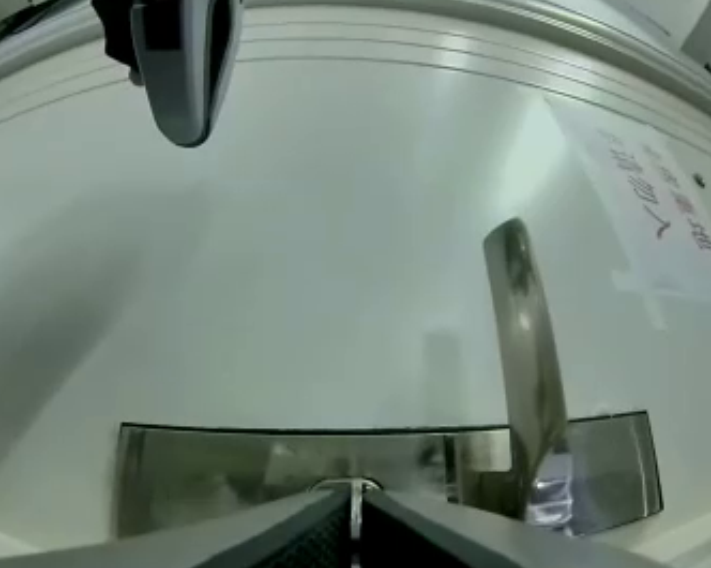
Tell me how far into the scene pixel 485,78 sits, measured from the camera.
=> 37.8 centimeters
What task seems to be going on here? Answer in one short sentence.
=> The gripper seems to be near a metal handle on a white door or panel, perhaps to open it.
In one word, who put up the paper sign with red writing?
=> Unknown
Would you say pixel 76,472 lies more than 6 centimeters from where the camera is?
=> yes
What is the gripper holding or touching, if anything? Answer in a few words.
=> Nothing that can be clearly seen
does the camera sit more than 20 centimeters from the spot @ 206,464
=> no
